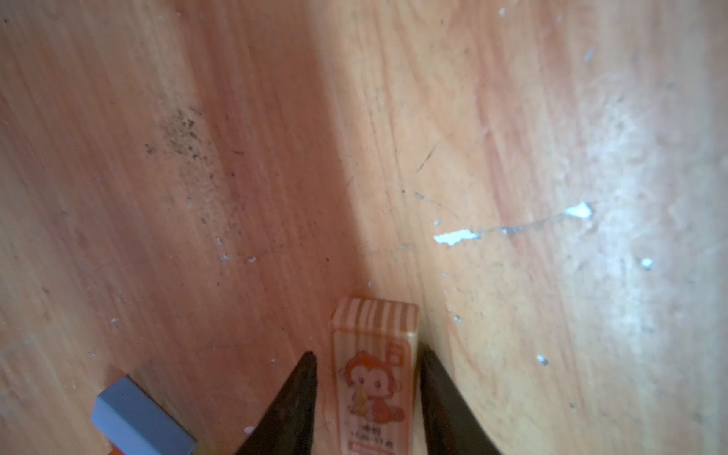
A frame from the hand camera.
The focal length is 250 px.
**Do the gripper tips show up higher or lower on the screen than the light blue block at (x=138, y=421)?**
higher

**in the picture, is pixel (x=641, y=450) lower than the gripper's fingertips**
yes

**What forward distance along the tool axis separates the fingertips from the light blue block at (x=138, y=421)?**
1.7 cm

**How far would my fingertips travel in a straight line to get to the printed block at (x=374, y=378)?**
1.4 cm

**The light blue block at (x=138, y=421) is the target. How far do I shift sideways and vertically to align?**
left: 12.9 cm / down: 7.0 cm

